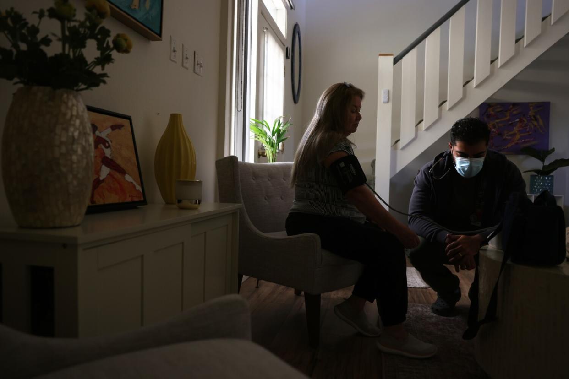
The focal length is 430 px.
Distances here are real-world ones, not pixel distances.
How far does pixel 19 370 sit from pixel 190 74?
5.47 ft

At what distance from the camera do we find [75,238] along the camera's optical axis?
30.0 inches

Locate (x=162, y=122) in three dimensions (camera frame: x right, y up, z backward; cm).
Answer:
(-50, 28, -178)

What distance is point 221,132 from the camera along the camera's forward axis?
2330 millimetres

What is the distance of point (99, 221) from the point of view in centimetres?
101

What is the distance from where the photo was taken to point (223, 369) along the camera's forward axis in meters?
0.48

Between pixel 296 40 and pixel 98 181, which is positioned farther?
pixel 296 40

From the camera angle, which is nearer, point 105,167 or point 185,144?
point 105,167

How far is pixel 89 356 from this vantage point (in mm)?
546

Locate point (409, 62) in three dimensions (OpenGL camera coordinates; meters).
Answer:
(1.10, 1.11, -3.79)

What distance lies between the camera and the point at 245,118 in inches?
114

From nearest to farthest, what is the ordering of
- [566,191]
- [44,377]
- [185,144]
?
[44,377]
[185,144]
[566,191]

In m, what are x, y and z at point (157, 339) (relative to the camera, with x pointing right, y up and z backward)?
(-0.17, -0.20, -0.58)

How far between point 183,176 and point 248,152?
4.85 ft

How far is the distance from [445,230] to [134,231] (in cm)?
154

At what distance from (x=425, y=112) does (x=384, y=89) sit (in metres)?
0.42

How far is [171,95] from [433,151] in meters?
3.64

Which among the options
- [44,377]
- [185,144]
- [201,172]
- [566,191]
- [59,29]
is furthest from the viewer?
[566,191]

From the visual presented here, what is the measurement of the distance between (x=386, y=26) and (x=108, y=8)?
4.63 meters

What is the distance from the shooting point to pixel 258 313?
2164mm

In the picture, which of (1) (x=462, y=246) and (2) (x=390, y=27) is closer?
(1) (x=462, y=246)

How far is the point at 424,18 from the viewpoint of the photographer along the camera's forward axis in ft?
16.1

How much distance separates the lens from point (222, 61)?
7.60 ft
